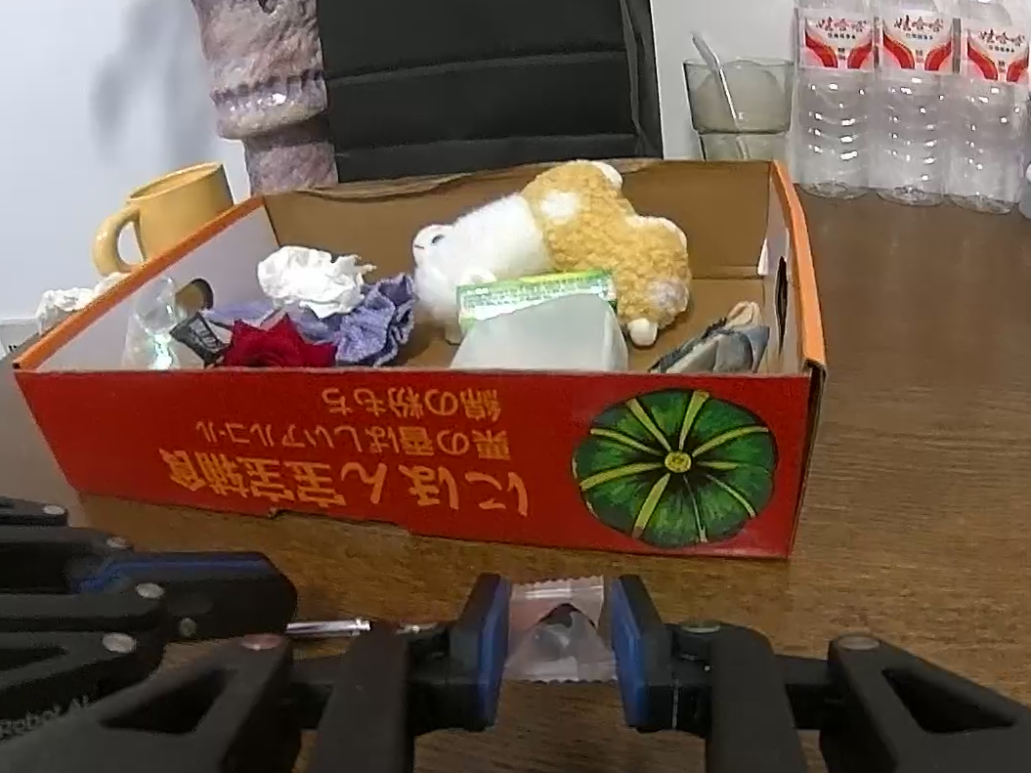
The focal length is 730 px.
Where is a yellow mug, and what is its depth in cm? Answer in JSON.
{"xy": [168, 208], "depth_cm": 53.5}
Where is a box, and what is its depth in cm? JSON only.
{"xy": [652, 464], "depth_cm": 21.0}
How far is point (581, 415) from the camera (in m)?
0.20
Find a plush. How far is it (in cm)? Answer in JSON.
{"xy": [570, 221], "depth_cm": 34.6}
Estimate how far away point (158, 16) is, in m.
0.66
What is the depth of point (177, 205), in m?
0.54
